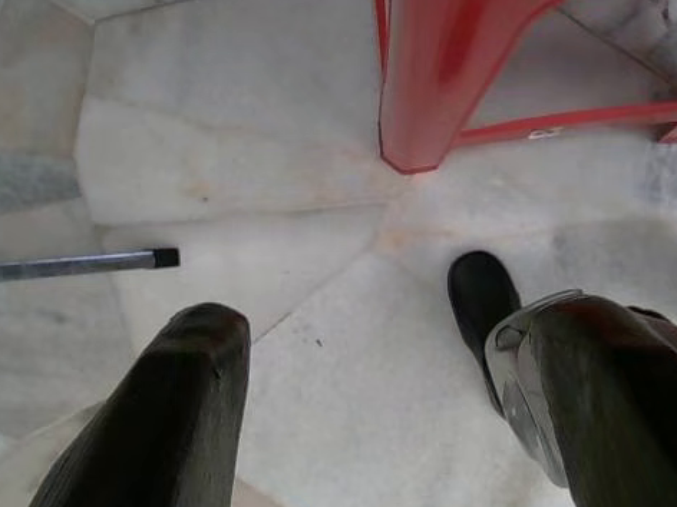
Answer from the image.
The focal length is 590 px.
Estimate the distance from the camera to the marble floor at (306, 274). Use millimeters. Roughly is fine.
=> 666
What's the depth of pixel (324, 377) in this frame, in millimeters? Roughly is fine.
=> 667
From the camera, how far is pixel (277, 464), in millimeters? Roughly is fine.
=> 678
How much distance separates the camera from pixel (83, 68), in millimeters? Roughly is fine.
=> 691
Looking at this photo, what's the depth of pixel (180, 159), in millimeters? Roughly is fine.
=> 679
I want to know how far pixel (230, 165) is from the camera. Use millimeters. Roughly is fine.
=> 671
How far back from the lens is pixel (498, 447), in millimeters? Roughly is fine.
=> 644
